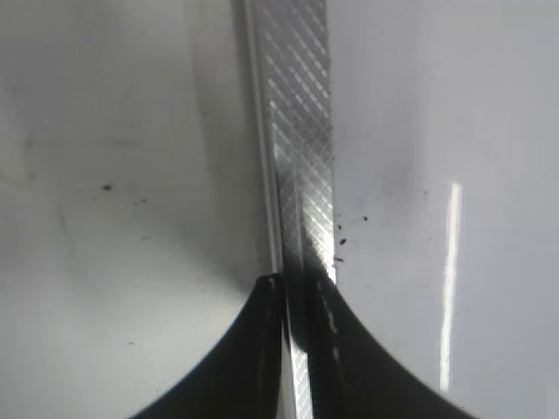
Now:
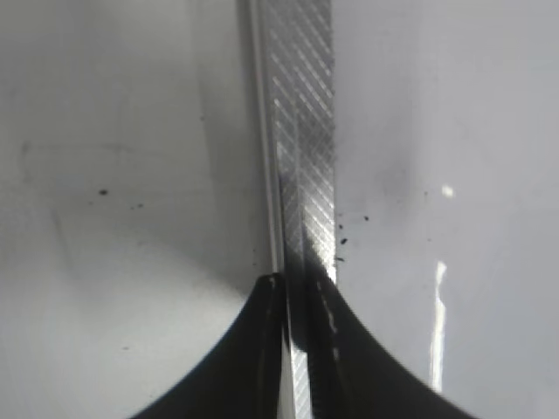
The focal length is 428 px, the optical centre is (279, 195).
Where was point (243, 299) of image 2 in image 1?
[244, 298]
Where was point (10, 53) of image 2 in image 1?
[12, 50]
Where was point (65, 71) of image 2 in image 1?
[66, 67]
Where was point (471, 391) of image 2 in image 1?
[477, 388]
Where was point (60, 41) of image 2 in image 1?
[61, 37]
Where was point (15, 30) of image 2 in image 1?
[16, 27]
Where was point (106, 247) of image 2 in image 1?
[110, 243]
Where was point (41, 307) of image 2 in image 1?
[45, 303]
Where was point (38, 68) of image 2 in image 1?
[40, 64]
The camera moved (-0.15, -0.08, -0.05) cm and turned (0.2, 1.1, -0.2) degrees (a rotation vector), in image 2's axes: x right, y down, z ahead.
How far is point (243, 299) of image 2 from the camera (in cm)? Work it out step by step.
Same point in image 1: (244, 298)
Lens distortion: small
Corrected for the turn = (244, 298) rotated by (-0.2, -1.1, 0.2) degrees = (235, 300)
Parallax in x = 235 − 243 = -8 px, too small to triangulate
Depth by eye ≈ 12.4 cm
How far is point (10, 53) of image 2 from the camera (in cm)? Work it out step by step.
Same point in image 1: (12, 50)
Lens distortion: small
Corrected for the turn = (12, 50) rotated by (-0.2, -1.1, 0.2) degrees = (1, 49)
Parallax in x = 1 − 10 = -9 px, too small to triangulate
Depth by eye ≈ 9.1 cm
